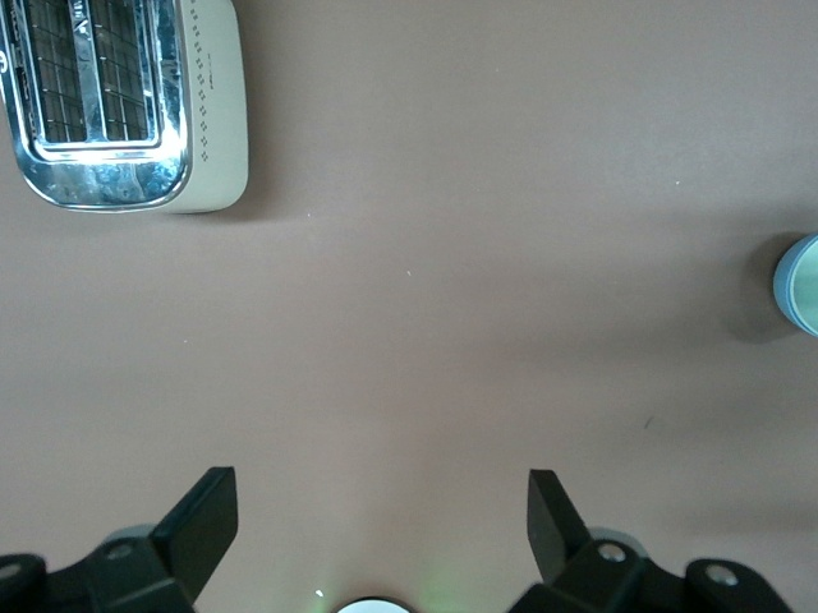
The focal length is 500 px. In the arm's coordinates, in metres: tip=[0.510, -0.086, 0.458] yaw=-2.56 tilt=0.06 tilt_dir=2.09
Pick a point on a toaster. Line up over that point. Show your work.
Toaster: at (123, 90)
Spot straight below the gripper: (406, 306)
Offset right in the picture ≈ -0.239 m
Offset up in the picture ≈ 0.217 m
Picture right, in the arm's axes = (cos(yaw), sin(yaw)) = (cos(-2.56), sin(-2.56)) = (-0.836, -0.549)
Picture up, in the arm's axes = (-sin(yaw), cos(yaw)) = (0.549, -0.836)
Move = offset right × picture right + offset up × picture up = -0.239 × (-0.836, -0.549) + 0.217 × (0.549, -0.836) = (0.319, -0.050) m
New position = tip + move = (0.510, -0.086) + (0.319, -0.050) = (0.829, -0.136) m
Length of the move = √(0.319² + (-0.050)²) = 0.323 m
Lined up already (within 0.02 m)? 0.323 ≥ 0.02, so no
